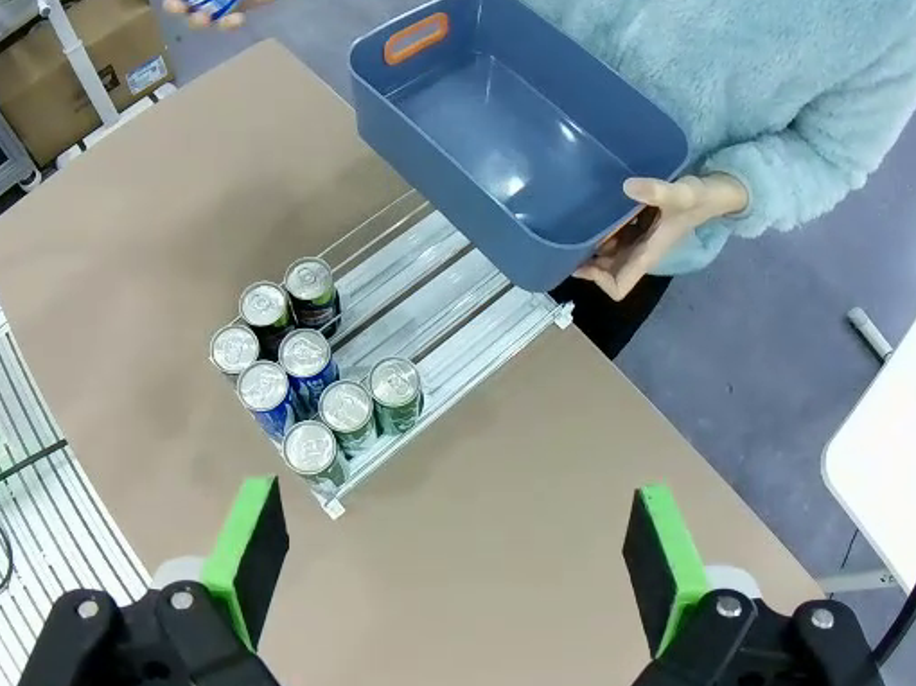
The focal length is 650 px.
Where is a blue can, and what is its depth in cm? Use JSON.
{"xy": [306, 352], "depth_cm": 62.6}
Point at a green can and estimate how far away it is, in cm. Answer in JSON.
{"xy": [394, 381], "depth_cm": 61.9}
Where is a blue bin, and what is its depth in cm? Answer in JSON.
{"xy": [516, 130], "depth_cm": 64.1}
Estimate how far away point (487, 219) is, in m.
0.523
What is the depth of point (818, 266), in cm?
192.9
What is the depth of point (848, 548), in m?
1.571
